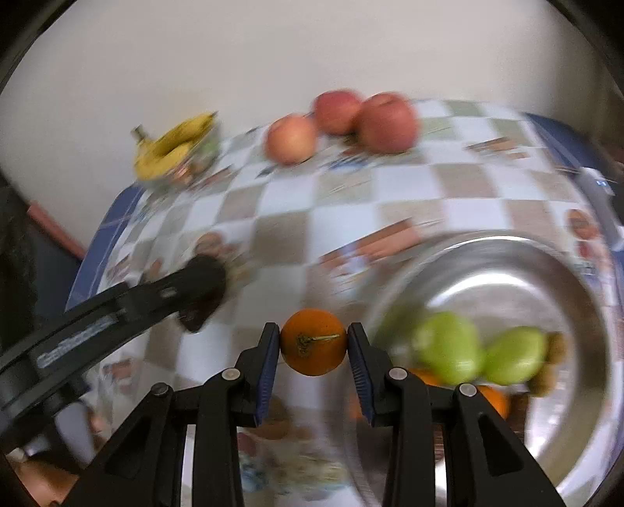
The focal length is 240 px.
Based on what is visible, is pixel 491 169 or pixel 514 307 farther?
pixel 491 169

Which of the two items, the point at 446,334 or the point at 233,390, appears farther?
the point at 446,334

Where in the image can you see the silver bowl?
(561, 292)

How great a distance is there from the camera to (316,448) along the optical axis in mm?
142

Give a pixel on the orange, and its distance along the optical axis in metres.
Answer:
(313, 341), 0.117 metres

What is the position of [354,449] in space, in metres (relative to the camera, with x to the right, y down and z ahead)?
(0.026, 0.109, 0.112)

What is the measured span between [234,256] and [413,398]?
0.23 m

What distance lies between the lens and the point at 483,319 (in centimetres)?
14.8

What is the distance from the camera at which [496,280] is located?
0.500 feet

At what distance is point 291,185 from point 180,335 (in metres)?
0.22

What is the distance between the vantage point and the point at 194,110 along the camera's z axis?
1.194 ft

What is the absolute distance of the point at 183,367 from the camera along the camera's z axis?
209 millimetres

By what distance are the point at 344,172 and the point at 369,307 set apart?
16.1cm

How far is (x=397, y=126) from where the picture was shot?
21.7 cm

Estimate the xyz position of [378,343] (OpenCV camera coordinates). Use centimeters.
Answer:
(4.5, 5.0, 14.9)

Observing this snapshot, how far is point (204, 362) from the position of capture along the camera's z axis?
205 millimetres

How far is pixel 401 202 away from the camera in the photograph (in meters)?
0.21

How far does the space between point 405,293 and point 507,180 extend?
19.0cm

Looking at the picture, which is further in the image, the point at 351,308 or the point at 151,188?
the point at 151,188
